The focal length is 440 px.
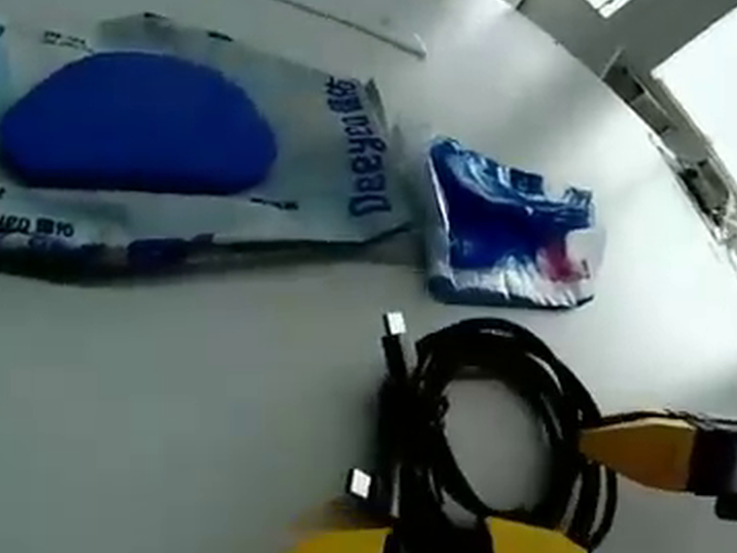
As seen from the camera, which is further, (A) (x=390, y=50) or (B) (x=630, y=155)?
(B) (x=630, y=155)

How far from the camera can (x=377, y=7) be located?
0.346 metres

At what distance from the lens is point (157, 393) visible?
10.6cm

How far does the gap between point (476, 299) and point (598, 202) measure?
26.6 cm

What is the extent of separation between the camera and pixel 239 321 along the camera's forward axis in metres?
0.132

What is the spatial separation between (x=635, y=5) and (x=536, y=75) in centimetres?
273.4

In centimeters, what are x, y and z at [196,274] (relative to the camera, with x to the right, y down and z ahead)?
(-5.5, -0.2, 13.2)

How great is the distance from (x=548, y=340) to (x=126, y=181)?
0.204 m

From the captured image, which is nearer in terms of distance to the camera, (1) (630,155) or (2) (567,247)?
(2) (567,247)

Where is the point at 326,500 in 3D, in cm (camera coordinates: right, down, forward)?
(-1.4, 6.4, 11.4)

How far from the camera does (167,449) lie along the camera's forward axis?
0.100m

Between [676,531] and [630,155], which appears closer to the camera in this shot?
[676,531]

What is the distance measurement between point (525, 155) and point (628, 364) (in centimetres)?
18.3

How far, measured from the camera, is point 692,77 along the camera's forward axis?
5.990 ft

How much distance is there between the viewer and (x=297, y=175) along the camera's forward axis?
0.547 feet

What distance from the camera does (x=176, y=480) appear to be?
0.317ft

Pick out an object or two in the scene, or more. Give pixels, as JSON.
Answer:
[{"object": "cable coil", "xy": [488, 443]}]

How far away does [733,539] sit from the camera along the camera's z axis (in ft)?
0.748
